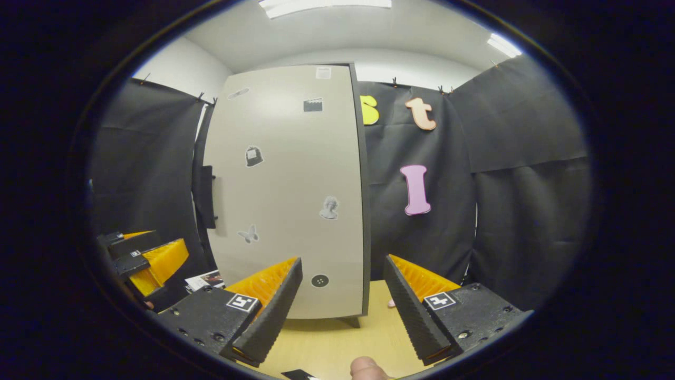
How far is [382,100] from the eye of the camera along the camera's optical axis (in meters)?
0.98

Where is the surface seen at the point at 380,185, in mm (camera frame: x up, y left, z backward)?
(58, -245, -965)

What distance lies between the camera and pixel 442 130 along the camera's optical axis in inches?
34.09

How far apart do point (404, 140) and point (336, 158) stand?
30.65 inches

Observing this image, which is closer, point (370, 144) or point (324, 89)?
point (324, 89)

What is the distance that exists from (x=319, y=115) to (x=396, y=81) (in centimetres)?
111.3

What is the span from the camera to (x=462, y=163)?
85.6 centimetres

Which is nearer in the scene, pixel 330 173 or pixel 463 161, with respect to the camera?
pixel 330 173

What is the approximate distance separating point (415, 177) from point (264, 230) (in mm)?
880

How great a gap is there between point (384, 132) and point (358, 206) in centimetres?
81.0

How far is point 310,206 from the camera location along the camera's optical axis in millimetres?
352

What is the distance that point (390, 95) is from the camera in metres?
0.97

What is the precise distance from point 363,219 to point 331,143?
203mm

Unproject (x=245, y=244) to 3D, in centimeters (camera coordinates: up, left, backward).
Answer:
(-12.7, 21.0, -32.5)

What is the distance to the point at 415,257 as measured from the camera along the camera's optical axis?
3.035ft

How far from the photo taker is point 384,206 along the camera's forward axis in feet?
3.14

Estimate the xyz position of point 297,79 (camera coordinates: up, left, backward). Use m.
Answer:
(0.351, 0.110, -0.347)

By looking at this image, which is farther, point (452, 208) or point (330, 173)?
point (452, 208)

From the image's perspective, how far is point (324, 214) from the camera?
356 millimetres

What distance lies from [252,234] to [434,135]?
43.21 inches

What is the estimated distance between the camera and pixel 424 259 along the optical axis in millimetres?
914
